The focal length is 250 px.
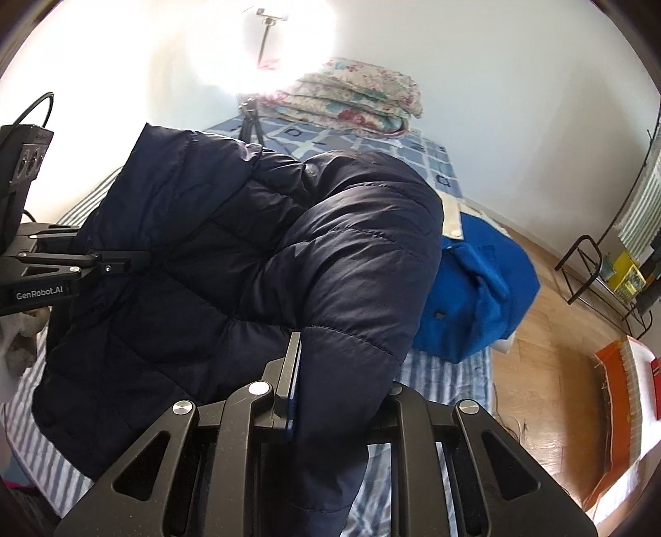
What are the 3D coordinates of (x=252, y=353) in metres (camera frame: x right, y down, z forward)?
(-0.044, 0.049, 0.146)

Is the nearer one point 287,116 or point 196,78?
point 196,78

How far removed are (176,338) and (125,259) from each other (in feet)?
0.24

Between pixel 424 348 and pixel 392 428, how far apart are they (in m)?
0.21

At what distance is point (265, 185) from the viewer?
20.0 cm

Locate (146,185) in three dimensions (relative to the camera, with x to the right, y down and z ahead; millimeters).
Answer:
(-137, -68, 152)

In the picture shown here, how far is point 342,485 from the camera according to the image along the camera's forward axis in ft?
0.24

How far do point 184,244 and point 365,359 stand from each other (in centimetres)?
16.3

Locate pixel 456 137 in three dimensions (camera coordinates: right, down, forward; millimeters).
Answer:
(683, -705, 1054)

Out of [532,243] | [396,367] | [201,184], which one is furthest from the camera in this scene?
[532,243]

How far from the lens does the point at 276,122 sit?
86.8cm

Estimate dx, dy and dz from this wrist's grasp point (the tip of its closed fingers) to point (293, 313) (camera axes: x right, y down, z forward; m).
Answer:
(-0.019, -0.013, 0.019)

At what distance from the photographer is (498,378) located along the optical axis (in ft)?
1.97

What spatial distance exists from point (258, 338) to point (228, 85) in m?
0.52

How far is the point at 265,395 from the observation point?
0.07 metres

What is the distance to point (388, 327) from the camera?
0.322ft

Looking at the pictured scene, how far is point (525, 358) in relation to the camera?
0.66 meters

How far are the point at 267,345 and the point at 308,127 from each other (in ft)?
3.08

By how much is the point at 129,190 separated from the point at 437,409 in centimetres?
22.8

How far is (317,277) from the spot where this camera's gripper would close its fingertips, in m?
0.04

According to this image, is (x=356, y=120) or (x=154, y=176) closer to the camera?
(x=154, y=176)

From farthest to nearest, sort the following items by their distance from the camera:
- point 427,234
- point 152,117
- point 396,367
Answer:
point 152,117, point 427,234, point 396,367

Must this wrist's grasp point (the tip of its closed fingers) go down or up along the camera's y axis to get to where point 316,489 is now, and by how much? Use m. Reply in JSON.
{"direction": "down", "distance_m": 0.044}

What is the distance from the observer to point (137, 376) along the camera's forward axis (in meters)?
0.14

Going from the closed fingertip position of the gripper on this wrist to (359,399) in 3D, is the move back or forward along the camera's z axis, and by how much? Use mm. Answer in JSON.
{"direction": "back", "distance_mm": 46}

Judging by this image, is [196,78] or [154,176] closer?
[154,176]

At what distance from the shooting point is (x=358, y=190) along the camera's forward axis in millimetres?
162
